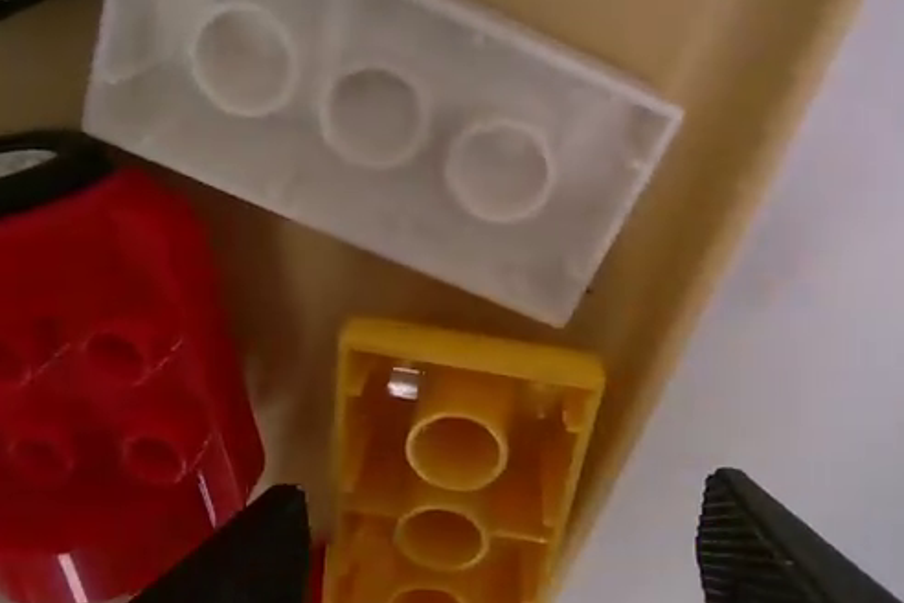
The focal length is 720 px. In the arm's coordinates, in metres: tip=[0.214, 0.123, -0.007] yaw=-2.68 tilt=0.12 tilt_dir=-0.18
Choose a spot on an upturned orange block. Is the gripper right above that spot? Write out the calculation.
Upturned orange block: at (440, 539)
Where the gripper would land: (505, 485)
Error right in the image ≈ -0.010 m
Error up in the image ≈ -0.011 m
Image right, in the arm's axes = (cos(yaw), sin(yaw)) = (cos(-2.68), sin(-2.68)) = (-0.895, -0.445)
Image up, in the arm's axes = (-sin(yaw), cos(yaw)) = (0.445, -0.895)
Move = error right * image right + error up * image up = -0.010 * (-0.895, -0.445) + (-0.011) * (0.445, -0.895) = (0.004, 0.014) m
Goal = tip + move = (0.214, 0.123) + (0.004, 0.014) = (0.218, 0.137) m
Length of the move = sqrt(0.004^2 + 0.014^2) = 0.015 m
Lined up (within 0.02 m)? 0.015 < 0.02, so yes
